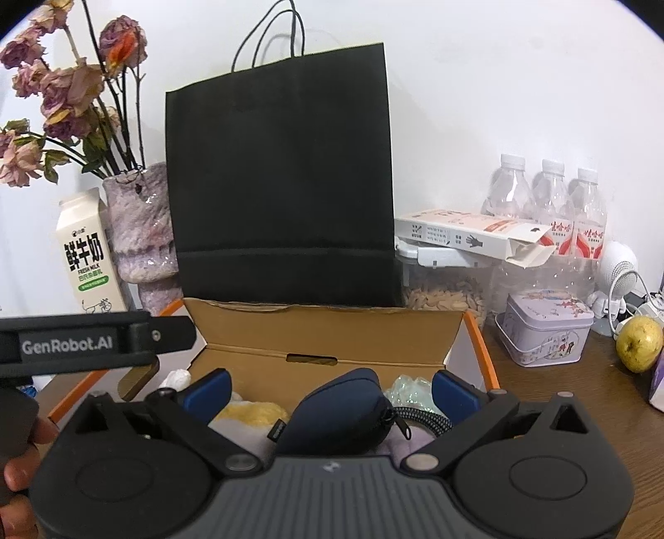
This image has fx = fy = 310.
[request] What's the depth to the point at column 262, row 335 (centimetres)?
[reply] 34 centimetres
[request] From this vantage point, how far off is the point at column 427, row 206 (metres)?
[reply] 0.38 metres
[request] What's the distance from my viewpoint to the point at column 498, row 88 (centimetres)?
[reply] 28 centimetres
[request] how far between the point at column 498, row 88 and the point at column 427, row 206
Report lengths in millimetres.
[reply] 196 millimetres
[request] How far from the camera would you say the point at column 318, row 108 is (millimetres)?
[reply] 242 millimetres
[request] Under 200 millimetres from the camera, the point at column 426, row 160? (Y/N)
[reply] N
